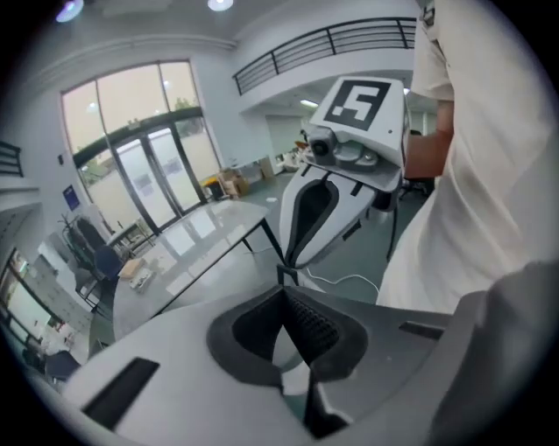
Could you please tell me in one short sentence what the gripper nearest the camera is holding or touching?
Its jaws seem to be touching the tip of the other gripper, with no separate object clearly held.

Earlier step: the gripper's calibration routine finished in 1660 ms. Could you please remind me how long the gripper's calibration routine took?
The calibration routine took 1660 ms.

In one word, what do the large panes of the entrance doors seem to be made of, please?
Glass

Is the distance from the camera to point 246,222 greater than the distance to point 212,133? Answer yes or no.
no

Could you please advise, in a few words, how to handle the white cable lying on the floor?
Lift gently; avoid pulling hard.

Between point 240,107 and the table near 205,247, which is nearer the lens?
the table near 205,247

